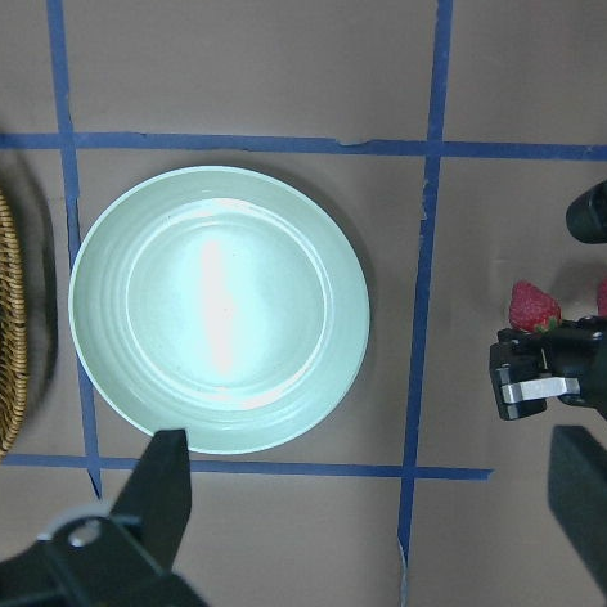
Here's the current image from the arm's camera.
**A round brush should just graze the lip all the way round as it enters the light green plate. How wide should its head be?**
18.7 cm

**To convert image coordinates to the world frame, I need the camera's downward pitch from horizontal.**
74 degrees

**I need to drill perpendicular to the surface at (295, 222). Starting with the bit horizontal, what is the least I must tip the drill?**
67 degrees

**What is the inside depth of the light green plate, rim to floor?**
1.7 cm

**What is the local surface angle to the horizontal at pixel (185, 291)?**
2 degrees

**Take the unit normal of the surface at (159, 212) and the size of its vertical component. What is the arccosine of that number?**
23 degrees

